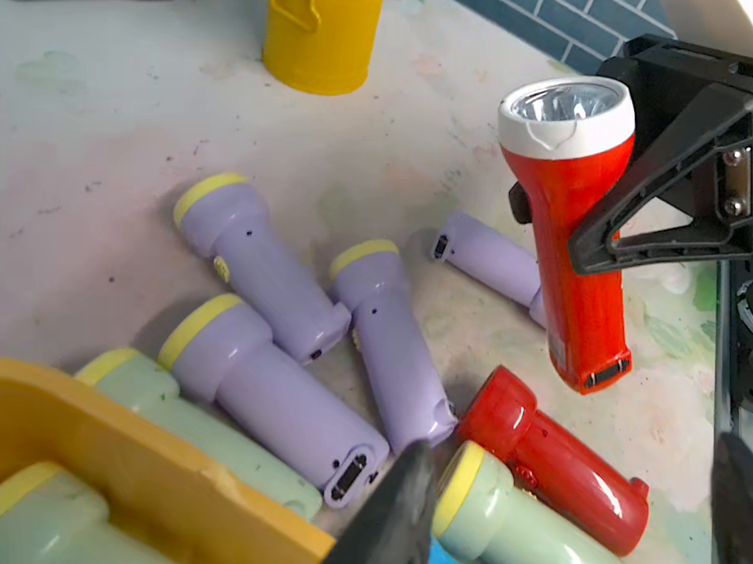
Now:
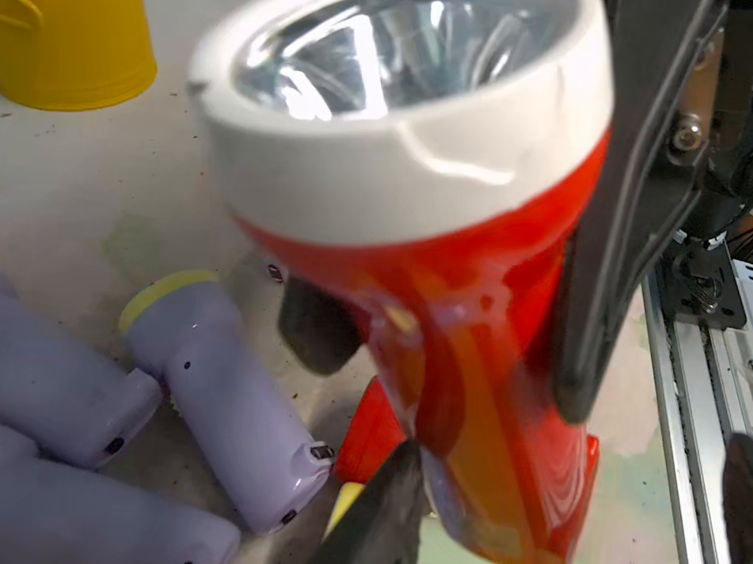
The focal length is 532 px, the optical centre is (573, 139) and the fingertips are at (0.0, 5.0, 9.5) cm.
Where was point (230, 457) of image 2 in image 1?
[388, 390]
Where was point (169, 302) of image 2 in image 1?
[369, 260]
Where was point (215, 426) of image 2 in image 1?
[382, 364]
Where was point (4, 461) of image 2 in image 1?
[257, 340]
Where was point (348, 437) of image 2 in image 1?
[472, 409]
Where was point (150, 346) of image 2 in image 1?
[352, 288]
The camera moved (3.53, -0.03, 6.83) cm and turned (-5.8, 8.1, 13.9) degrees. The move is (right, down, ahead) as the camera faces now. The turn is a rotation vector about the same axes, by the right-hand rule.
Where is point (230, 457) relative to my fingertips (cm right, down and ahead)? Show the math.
Same point in image 1: (388, 390)
Lens distortion: small
Without the rotation = (388, 390) rotated by (5.8, -8.1, -13.9) degrees = (372, 384)
Shift in x = 372 − 230 = 142 px
Pixels from centre = 372 − 573 = -201 px
Depth = (focal length × move right − pixels from centre × move ahead) / shift = (532 × 3.53 − (-201) × 6.83) / 142 = (1877.96 − (-1372.83)) / 142 = 3250.79 / 142 = 22.9 cm
Right of the camera ≈ -14.8 cm
Down from the camera ≈ 12.8 cm
From the fingertips = (right, down, depth) − fingertips = (-14.8, 12.8, 22.9) − (0.0, 5.0, 9.5) = (-14.8, 7.8, 13.4) cm
Between the fingers? no
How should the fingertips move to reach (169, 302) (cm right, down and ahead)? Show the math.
Same point in image 1: (369, 260)
Lens distortion: small
Without the rotation = (369, 260) rotated by (5.8, -8.1, -13.9) degrees = (315, 267)
Shift in x = 315 − 169 = 146 px
Pixels from centre = 315 − 573 = -258 px
Depth = (focal length × move right − pixels from centre × move ahead) / shift = (532 × 3.53 − (-258) × 6.83) / 146 = (1877.96 − (-1762.14)) / 146 = 3640.1 / 146 = 24.9 cm
Right of the camera ≈ -18.9 cm
Down from the camera ≈ 7.1 cm
From the fingertips = (right, down, depth) − fingertips = (-18.9, 7.1, 24.9) − (0.0, 5.0, 9.5) = (-18.9, 2.1, 15.4) cm
Between the fingers? no
